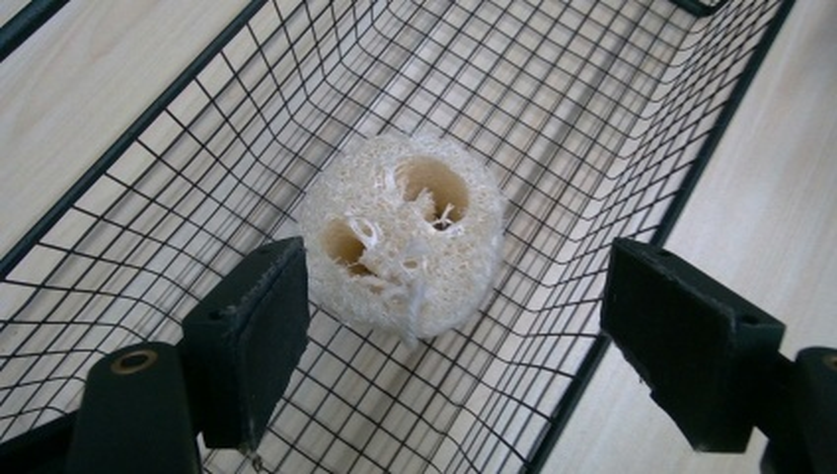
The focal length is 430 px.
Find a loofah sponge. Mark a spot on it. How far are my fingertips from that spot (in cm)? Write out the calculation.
Where the fingertips would meet: pixel (455, 265), depth ≈ 11.4 cm
Loofah sponge: pixel (405, 202), depth ≈ 12.3 cm
Forward = object depth − fingertip depth = 12.3 − 11.4 = 0.9 cm
Right of the fingertips ≈ -1.3 cm
Down from the fingertips ≈ -1.7 cm
Total distance = √(forward² + right² + down²) = √(0.9² + (-1.3)² + (-1.7)²) = 2.3 cm
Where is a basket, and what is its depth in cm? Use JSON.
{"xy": [585, 91], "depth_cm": 22.6}
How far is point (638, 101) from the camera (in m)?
0.227
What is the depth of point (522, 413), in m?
0.189
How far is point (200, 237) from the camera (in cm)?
19.5
